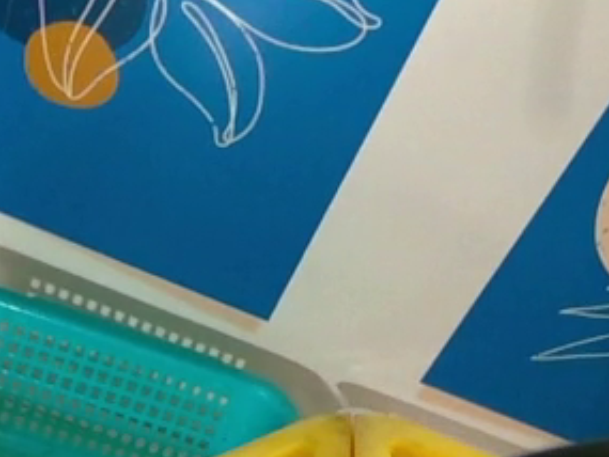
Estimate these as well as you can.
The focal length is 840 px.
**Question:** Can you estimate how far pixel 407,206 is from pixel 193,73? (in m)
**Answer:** 0.164

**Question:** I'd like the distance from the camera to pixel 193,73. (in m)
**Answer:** 0.524

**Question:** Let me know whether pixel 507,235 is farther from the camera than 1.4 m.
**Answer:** Nope.

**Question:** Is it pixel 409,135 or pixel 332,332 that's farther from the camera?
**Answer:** pixel 332,332

